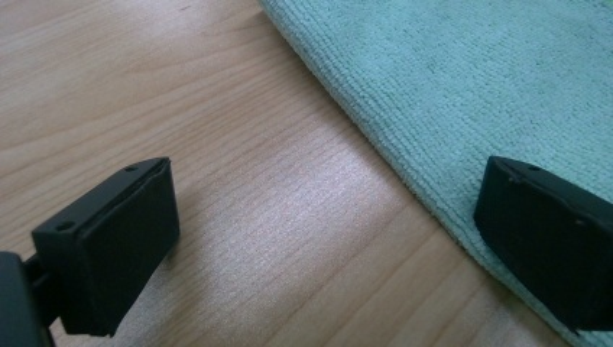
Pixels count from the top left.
sensor-to-cloth at (469, 87) distance = 10.6 centimeters
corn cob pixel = no corn cob in this image
